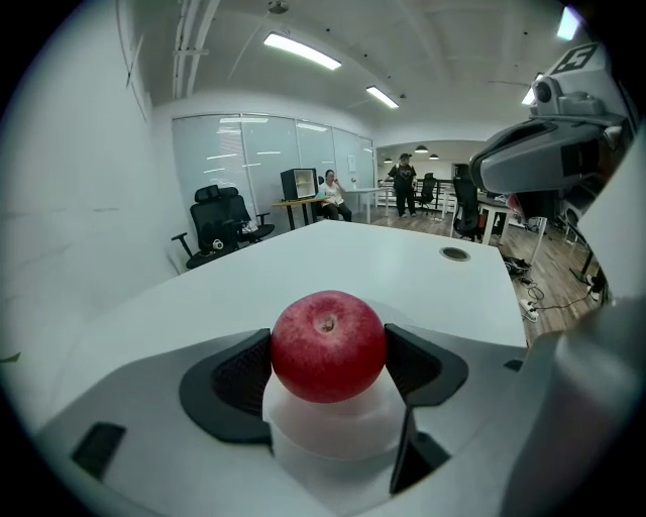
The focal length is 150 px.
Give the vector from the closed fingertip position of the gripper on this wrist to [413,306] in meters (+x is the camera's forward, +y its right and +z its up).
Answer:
(0.053, 0.098, -0.006)

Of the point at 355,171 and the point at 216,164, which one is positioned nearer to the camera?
the point at 216,164

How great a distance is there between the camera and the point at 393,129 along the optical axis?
11.708 ft

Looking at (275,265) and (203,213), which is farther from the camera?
(203,213)

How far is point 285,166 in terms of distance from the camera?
8.113 feet

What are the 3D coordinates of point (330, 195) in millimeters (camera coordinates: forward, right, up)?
(2732, 106, 1168)

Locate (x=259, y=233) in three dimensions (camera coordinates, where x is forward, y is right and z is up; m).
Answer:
(1.956, -0.882, 0.322)

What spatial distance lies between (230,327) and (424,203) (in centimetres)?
510.2

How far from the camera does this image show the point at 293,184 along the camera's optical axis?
80.36 inches

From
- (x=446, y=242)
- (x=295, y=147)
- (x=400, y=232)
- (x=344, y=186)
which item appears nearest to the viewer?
(x=446, y=242)

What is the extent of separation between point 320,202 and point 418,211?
3.23m

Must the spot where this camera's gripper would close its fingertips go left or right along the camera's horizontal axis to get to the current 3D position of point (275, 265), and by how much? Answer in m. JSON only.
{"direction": "left", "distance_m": 0.112}

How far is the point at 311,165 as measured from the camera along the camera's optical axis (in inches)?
112.00

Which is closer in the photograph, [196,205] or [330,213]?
[196,205]

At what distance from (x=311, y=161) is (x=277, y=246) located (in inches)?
122.34

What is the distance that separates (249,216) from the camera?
7.466 ft

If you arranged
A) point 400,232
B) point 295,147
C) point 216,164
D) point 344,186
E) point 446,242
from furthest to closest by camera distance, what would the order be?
point 344,186 → point 295,147 → point 216,164 → point 400,232 → point 446,242

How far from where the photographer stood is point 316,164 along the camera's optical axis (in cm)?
292.6

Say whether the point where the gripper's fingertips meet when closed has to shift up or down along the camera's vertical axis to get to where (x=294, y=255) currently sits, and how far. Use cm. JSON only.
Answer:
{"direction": "up", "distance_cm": 5.7}

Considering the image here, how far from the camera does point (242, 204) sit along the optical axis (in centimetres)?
207.7

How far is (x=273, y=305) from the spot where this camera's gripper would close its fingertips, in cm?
11.7

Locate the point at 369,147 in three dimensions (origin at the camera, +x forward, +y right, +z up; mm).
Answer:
(4059, 1408, 3437)

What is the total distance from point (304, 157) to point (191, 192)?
2.10 meters

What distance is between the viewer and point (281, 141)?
2260mm

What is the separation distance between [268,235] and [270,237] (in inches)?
1.62

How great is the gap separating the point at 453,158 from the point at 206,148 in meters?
6.79

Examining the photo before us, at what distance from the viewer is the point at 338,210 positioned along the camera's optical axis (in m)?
2.77
